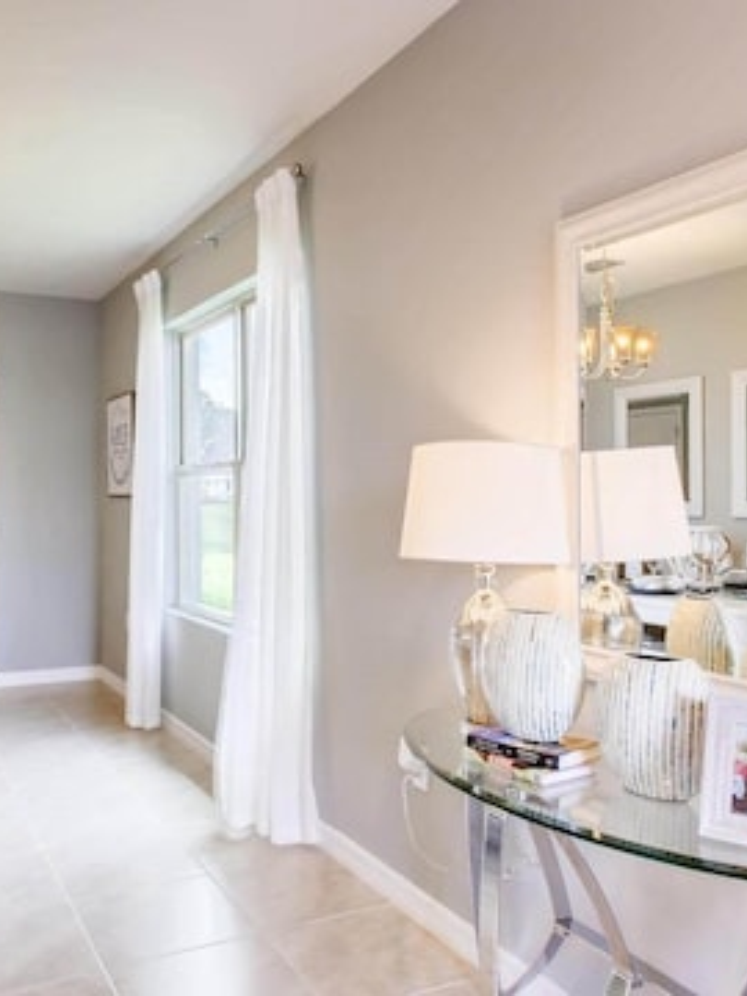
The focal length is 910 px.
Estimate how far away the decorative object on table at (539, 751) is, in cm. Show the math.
Edges: (465, 741), (597, 758)
Physical size ≈ 24.8 cm
Size in pixels = sqrt((597 - 465)^2 + (758 - 741)^2) = 133 px
Distance from the camera = focal length * physical size / size in pixels = 910 * 24.8 / 133 = 169.7 cm
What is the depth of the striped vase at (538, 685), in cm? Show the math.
Edges: (532, 611), (532, 743)
Physical size ≈ 25.2 cm
Size in pixels = 743 - 611 = 132 px
Distance from the camera = focal length * physical size / size in pixels = 910 * 25.2 / 132 = 173.7 cm
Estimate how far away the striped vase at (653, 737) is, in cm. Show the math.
Edges: (653, 653), (654, 801)
Physical size ≈ 24.7 cm
Size in pixels = sqrt((654 - 653)^2 + (801 - 653)^2) = 148 px
Distance from the camera = focal length * physical size / size in pixels = 910 * 24.7 / 148 = 151.9 cm
